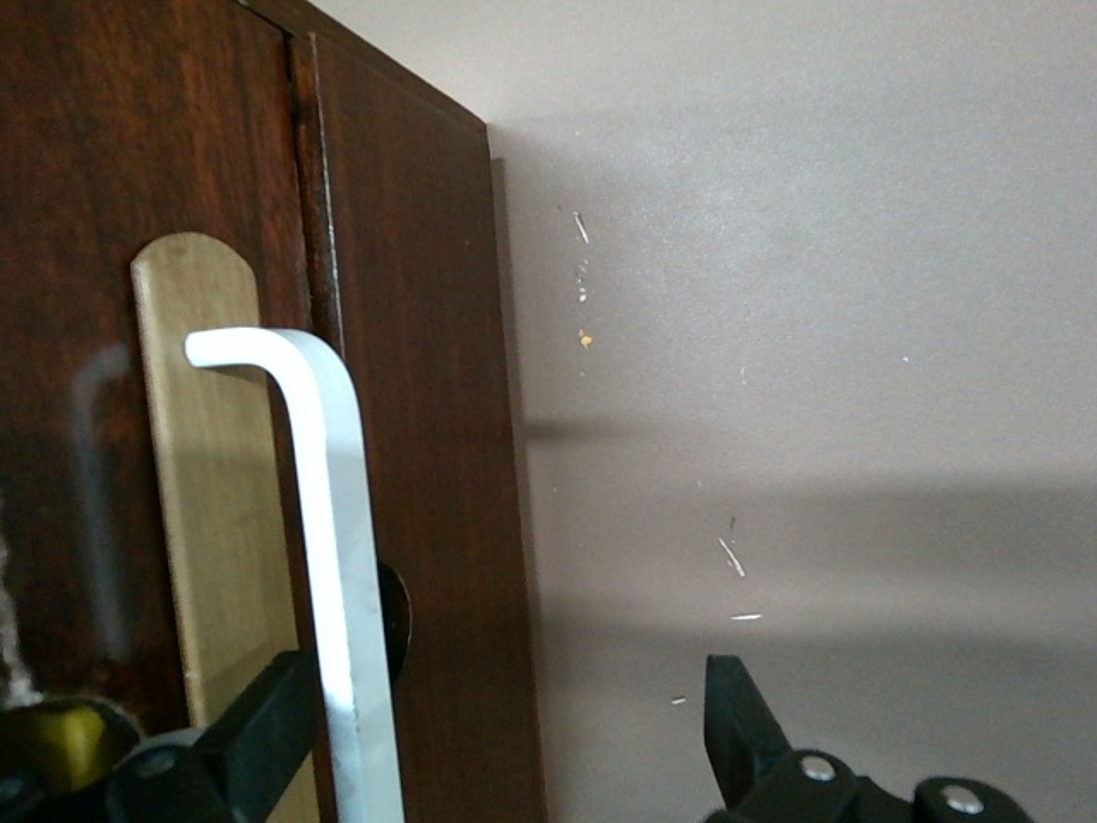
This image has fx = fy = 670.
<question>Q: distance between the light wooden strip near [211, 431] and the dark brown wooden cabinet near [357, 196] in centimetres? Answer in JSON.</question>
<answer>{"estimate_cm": 8.1}</answer>
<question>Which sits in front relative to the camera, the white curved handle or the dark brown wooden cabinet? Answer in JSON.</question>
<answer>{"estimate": "white curved handle"}</answer>
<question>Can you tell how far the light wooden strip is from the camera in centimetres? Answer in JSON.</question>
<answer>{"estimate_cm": 13.7}</answer>
